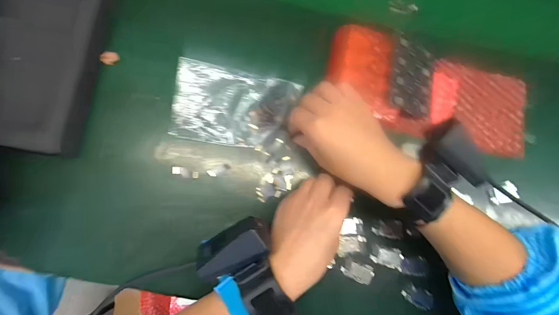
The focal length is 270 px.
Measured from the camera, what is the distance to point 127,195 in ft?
1.047

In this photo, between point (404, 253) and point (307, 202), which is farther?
point (404, 253)

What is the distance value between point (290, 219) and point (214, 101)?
0.175 meters

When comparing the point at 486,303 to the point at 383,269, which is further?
the point at 383,269

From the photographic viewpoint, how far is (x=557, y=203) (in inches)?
28.01

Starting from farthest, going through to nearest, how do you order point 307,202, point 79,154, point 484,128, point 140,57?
point 140,57 > point 484,128 > point 79,154 > point 307,202

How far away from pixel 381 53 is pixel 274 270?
28.1 cm

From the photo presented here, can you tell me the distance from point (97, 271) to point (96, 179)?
103 millimetres

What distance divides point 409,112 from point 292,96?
0.151 m

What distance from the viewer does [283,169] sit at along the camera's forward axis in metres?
0.337

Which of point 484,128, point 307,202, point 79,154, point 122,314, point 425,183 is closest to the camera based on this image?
point 425,183

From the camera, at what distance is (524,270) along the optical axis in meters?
0.235

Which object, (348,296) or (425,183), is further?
(348,296)

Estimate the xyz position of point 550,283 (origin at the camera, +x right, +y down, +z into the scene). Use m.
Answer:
(0.221, 0.103, 0.219)

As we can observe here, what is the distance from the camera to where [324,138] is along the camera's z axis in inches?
10.58

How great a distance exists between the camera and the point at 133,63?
1.285 ft

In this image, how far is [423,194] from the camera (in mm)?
237

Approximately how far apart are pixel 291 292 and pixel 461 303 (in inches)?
6.92

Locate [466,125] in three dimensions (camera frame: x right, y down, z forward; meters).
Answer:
(0.247, -0.042, 0.355)

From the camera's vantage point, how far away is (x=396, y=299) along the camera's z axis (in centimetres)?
32.5

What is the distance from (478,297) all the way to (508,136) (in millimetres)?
218

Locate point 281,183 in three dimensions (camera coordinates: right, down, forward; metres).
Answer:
(0.002, 0.032, 0.333)

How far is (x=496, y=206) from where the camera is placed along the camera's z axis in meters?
0.353
